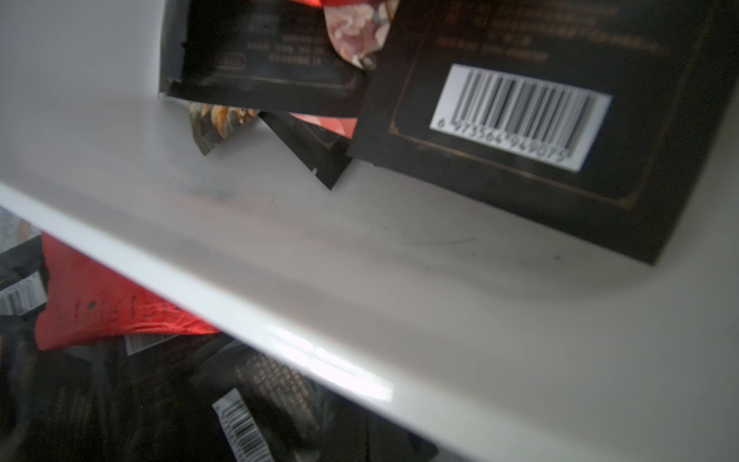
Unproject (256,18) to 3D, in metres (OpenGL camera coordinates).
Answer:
(-0.039, 0.070, -0.091)

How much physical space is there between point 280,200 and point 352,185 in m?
0.03

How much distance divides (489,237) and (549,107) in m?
0.04

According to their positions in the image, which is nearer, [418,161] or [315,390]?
[418,161]

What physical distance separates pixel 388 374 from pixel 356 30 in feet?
0.28

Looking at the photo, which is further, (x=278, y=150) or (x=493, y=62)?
(x=278, y=150)

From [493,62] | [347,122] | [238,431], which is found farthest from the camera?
[238,431]

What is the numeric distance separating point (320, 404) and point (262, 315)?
78 mm

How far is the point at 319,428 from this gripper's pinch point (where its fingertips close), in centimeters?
2.7

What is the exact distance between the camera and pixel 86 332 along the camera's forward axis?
0.11 meters

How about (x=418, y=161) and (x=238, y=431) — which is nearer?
(x=418, y=161)

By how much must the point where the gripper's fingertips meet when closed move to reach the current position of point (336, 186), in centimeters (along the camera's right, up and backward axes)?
(-1.2, 6.7, -0.8)

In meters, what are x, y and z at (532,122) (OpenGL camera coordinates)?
(0.039, 0.024, -0.061)

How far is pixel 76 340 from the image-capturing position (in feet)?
0.37

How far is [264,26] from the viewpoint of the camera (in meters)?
0.09

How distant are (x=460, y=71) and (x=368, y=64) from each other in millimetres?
28

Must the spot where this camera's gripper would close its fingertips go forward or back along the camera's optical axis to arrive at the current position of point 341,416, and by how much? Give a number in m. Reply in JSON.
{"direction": "back", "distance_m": 0.025}

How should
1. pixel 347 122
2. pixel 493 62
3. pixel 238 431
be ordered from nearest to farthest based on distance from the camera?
1. pixel 493 62
2. pixel 347 122
3. pixel 238 431

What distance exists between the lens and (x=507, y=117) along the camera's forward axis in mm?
63

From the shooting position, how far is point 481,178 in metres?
0.07

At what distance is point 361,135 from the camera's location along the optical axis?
0.08 meters

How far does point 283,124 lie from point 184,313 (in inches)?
3.31

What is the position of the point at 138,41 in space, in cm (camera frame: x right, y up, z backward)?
(-11.7, 9.1, -13.3)

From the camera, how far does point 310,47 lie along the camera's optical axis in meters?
0.09

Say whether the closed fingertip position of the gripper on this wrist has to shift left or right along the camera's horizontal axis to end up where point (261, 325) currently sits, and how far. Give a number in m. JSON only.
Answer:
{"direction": "left", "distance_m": 0.016}

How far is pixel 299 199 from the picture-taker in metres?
0.11

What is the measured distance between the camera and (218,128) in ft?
0.38
